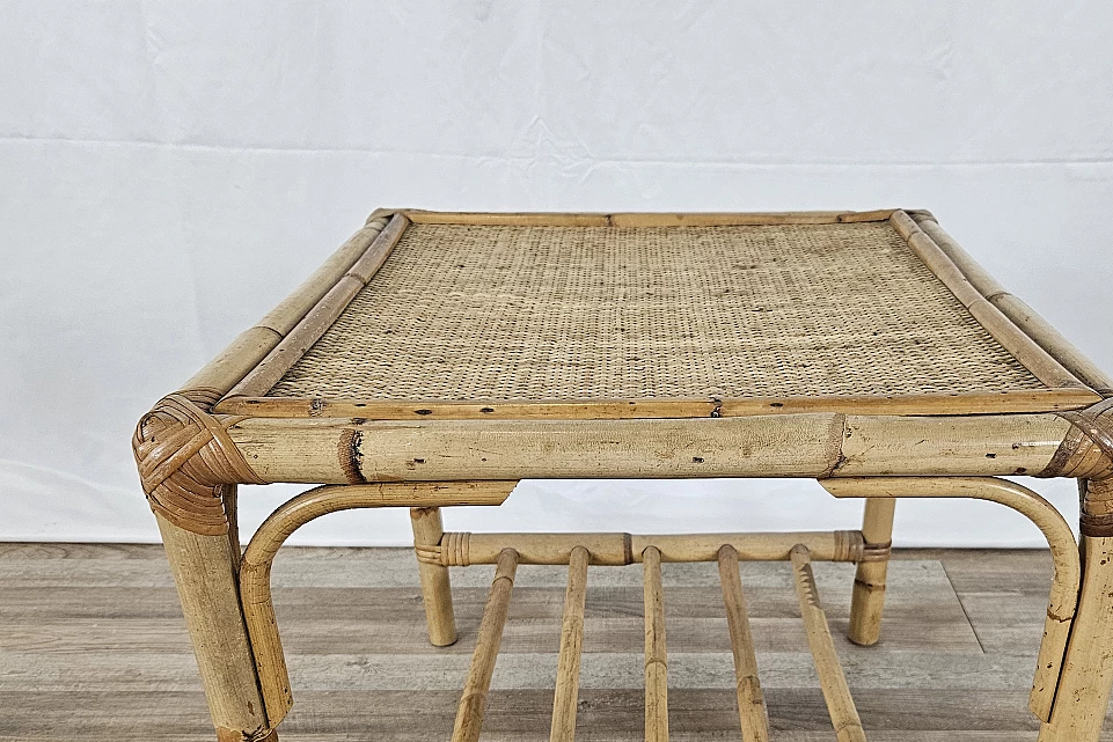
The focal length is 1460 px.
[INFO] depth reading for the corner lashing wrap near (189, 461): 72 cm.
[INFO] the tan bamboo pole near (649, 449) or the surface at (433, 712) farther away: The surface at (433, 712).
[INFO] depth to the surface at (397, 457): 73 cm.
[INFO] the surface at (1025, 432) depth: 73 cm.
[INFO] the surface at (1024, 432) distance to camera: 73 cm.
